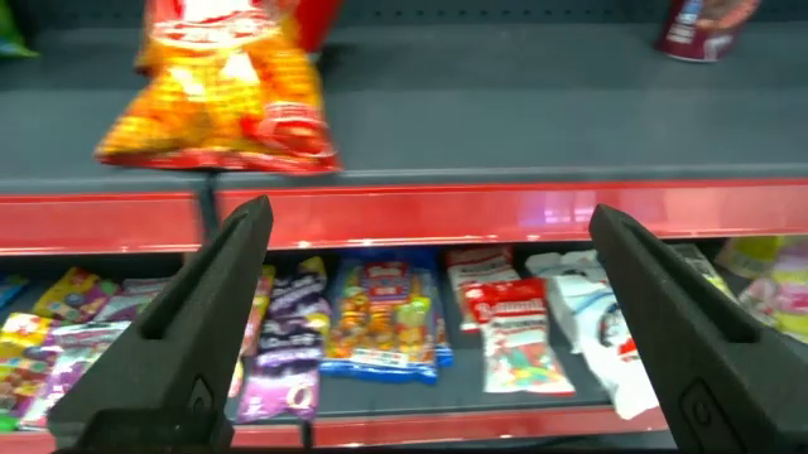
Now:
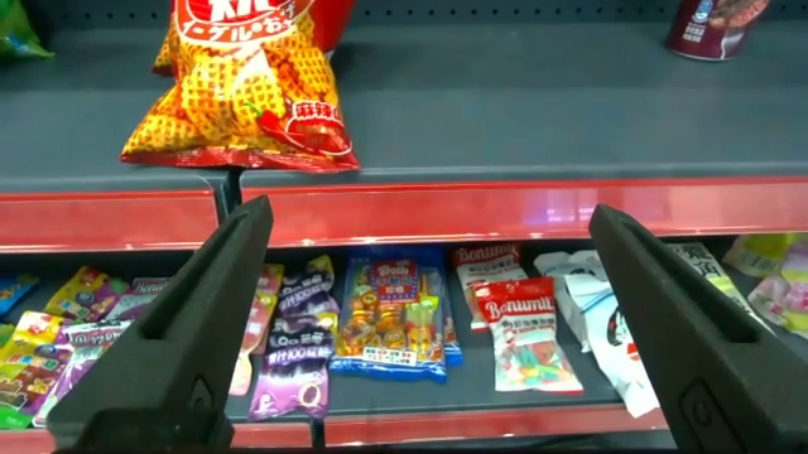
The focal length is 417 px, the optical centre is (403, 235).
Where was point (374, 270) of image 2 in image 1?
[365, 271]
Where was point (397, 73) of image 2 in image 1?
[383, 74]
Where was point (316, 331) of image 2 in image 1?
[306, 332]
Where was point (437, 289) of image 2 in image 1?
[428, 290]
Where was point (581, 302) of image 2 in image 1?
[572, 303]
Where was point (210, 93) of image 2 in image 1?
[186, 95]
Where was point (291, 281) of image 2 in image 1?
[281, 283]
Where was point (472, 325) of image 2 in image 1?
[463, 327]
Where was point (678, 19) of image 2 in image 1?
[666, 20]
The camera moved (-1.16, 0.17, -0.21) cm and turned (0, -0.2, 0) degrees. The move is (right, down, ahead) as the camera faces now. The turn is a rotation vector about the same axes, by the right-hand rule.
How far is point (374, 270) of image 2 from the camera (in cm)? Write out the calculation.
Match in image 1: (365, 271)
Lens distortion: small
With the camera's turn undone = (365, 271) rotated by (0, 0.2, 0) degrees = (366, 271)
Disparity in x = 366 − 374 = -8 px, too small to triangulate
Estimated depth ≈ 66.9 cm
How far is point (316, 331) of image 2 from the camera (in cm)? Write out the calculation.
Match in image 1: (306, 332)
Lens distortion: small
With the camera's turn undone = (306, 332) rotated by (0, 0.2, 0) degrees = (308, 332)
Disparity in x = 308 − 316 = -8 px, too small to triangulate
Estimated depth ≈ 62.7 cm
